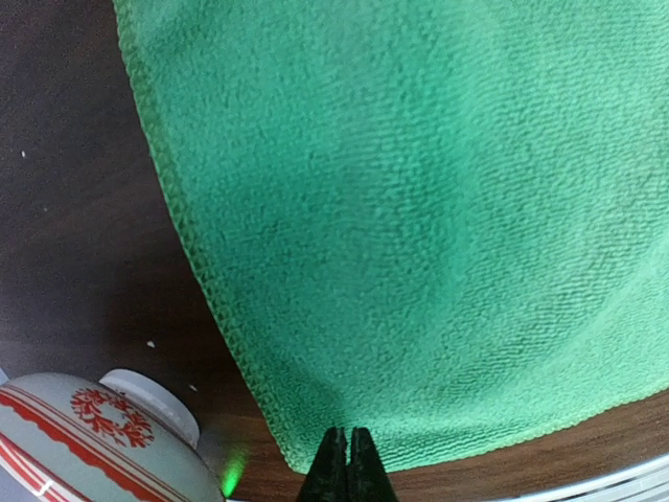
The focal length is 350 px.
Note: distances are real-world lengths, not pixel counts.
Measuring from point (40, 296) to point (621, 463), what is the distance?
0.889 feet

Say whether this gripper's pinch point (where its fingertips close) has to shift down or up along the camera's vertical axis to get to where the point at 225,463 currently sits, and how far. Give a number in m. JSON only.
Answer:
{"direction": "down", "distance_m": 0.042}

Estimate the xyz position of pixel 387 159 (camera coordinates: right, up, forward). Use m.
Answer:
(0.009, 0.020, 0.068)

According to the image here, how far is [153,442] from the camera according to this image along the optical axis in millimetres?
81

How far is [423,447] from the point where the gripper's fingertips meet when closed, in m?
0.03

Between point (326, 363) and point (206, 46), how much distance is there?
8.3 cm

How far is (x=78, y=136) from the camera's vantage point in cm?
7.5

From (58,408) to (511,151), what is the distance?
12.6 cm

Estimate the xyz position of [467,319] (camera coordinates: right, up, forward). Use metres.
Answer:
(0.031, -0.014, 0.082)

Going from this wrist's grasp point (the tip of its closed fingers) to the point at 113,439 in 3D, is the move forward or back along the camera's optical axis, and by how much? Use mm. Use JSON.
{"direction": "back", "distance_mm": 22}

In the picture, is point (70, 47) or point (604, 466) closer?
point (70, 47)

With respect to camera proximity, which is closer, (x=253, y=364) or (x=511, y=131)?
(x=511, y=131)

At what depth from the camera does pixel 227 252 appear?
0.271ft

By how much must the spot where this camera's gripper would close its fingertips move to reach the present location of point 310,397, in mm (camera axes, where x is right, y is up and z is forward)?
(-11, 12, 7)

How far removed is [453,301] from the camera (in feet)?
0.27

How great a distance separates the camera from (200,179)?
0.245 ft

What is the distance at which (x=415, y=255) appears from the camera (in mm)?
77

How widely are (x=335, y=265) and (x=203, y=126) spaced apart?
4.3 centimetres

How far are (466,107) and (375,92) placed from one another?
1.8cm

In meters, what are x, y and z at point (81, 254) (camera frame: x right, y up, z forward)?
(-0.087, 0.002, 0.095)

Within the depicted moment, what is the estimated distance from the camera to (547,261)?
0.07m

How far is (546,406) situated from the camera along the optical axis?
0.305 feet

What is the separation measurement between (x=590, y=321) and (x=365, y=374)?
6.4cm

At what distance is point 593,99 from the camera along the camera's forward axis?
0.179 feet
